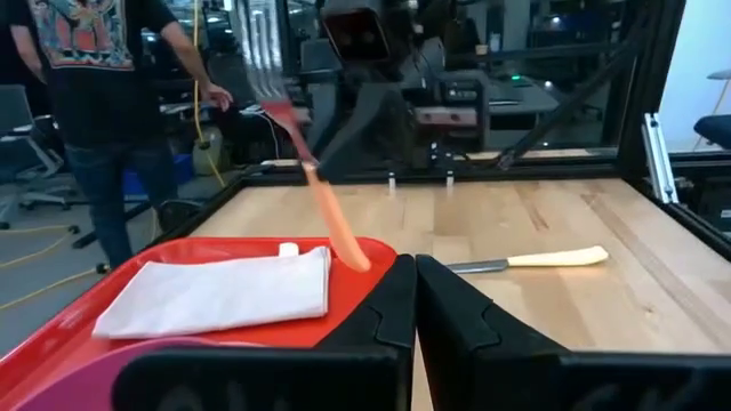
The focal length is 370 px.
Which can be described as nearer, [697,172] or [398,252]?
[398,252]

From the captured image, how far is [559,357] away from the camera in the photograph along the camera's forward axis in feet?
0.12

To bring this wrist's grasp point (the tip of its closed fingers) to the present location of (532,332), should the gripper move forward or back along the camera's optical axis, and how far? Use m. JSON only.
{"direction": "back", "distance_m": 0.047}

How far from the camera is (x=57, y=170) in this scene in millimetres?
2798

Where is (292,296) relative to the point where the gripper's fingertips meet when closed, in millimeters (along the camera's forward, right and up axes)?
(288, -92, -75)

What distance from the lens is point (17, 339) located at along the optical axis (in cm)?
154.7

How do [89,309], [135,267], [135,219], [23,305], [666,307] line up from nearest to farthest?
[666,307], [89,309], [135,267], [23,305], [135,219]

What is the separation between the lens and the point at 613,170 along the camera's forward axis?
63.9 cm

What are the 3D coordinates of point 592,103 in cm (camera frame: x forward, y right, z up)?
(58.1, 35.4, 16.7)

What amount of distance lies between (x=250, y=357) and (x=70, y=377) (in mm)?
273

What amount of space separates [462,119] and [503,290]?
21.3 cm

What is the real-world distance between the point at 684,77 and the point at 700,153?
205.3 cm

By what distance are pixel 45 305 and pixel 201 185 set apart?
139.4 cm

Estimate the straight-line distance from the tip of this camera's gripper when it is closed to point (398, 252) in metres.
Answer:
0.38

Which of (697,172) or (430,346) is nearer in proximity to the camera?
(430,346)

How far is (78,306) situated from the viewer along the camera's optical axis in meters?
0.40

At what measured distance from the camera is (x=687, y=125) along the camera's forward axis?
220.7cm

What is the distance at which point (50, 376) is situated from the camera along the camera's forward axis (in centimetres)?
33.0

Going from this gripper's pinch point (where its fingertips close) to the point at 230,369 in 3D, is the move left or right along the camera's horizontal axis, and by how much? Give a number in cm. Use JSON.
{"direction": "left", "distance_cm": 2.3}

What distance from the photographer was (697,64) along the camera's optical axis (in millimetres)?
2085

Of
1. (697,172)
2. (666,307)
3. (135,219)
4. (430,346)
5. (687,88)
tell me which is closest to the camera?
(430,346)

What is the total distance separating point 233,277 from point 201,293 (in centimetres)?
3.9

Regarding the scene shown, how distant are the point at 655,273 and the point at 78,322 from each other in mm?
626

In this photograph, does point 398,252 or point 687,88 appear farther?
point 687,88

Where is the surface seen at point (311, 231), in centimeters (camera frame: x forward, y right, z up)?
(56.2, -8.7, -3.4)

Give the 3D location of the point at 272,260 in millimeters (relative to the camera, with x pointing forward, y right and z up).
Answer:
(462, -120, -65)

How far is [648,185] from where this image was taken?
1.946 feet
